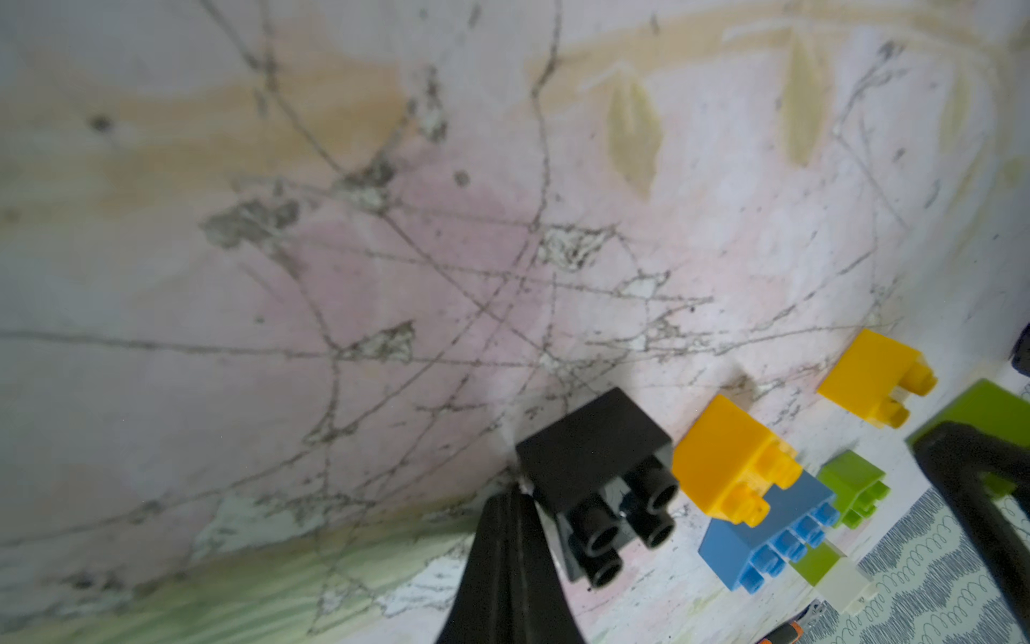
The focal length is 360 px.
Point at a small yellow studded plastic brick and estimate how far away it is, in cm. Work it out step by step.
Location: (731, 457)
Opposite edges: (701, 510), (764, 426)
Apparent size = √((764 - 701)² + (510 - 426)²) = 105 px
Real size ≈ 3.1 cm
Depth = focal length × real size / apparent size = 360 × 3.1 / 105 = 10.6 cm
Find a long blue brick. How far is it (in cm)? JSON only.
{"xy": [745, 555], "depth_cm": 15.6}
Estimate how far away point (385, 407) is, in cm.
6.7
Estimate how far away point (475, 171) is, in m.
0.056
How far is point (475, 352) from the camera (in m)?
0.071
